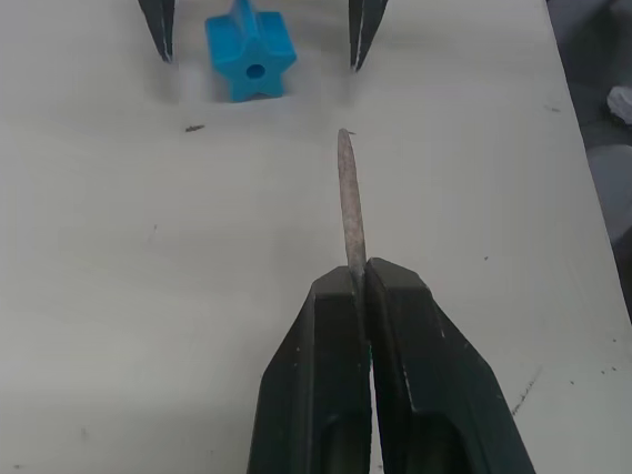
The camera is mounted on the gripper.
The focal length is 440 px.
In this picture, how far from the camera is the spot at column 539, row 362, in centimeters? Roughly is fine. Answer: Roughly 13 cm.
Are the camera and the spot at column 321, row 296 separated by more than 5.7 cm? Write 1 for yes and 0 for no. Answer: 1
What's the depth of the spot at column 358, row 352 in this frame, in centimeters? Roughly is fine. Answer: Roughly 7 cm.
